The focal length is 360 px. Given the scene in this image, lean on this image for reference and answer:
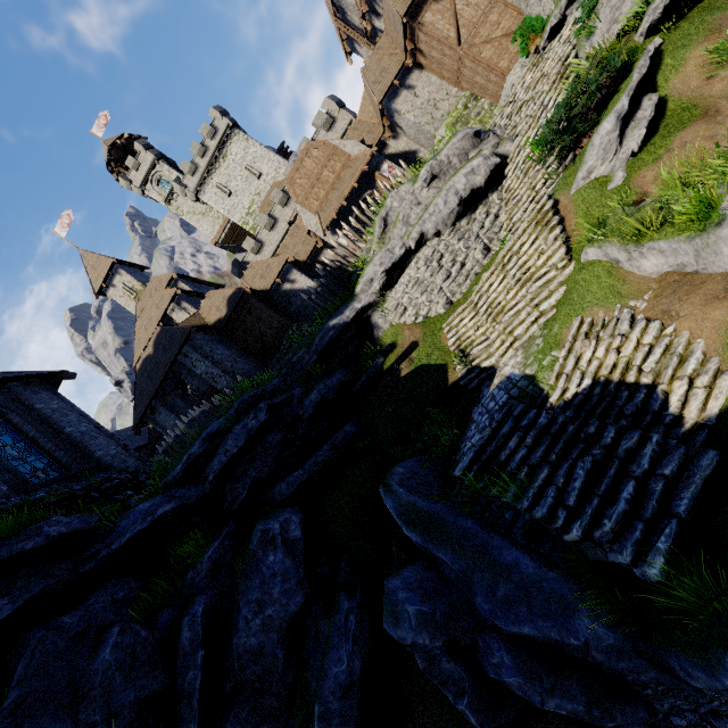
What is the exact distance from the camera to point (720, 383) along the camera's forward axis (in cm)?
581

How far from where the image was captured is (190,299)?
1101 inches

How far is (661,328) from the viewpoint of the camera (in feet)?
22.6

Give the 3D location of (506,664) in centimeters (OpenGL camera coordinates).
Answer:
(221, -466, -564)

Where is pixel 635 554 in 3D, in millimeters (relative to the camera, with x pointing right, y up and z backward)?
(3913, -2748, -5250)

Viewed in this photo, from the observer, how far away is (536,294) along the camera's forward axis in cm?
1017

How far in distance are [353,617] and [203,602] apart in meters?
3.54

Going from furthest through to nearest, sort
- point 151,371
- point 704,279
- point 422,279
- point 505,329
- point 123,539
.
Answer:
point 151,371, point 422,279, point 505,329, point 123,539, point 704,279

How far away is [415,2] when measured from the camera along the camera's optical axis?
65.0ft

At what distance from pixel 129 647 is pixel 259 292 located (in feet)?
63.8

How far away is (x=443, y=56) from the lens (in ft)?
68.5

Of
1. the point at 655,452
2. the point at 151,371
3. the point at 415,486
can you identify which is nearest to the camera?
the point at 655,452

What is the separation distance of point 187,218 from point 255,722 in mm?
55809

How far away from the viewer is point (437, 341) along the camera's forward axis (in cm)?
1432

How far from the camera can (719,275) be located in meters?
6.33

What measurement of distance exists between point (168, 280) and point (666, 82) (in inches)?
1234

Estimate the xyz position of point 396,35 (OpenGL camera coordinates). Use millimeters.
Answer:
(1987, 20116, -22312)

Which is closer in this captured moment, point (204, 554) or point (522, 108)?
point (204, 554)

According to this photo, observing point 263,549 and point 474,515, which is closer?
point 474,515

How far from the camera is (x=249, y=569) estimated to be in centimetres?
891

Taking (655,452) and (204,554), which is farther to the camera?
(204,554)

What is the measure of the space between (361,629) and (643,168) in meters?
12.5

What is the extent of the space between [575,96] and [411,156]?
1892cm
